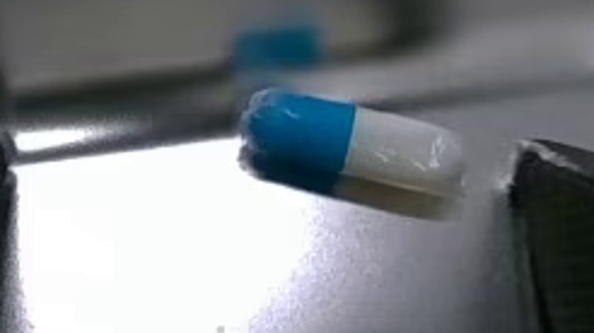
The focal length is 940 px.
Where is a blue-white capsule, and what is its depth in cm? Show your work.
Location: (305, 141)
Endpoints: (243, 128), (463, 172)
Span in the image = √((463 - 243)² + (172 - 128)²) = 224 px
Actual span ≈ 2.5 cm
Depth = focal length × actual span / span in the image = 940 × 2.5 / 224 = 10.5 cm
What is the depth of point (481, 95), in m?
0.106
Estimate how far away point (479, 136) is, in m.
0.105
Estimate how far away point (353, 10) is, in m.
0.102
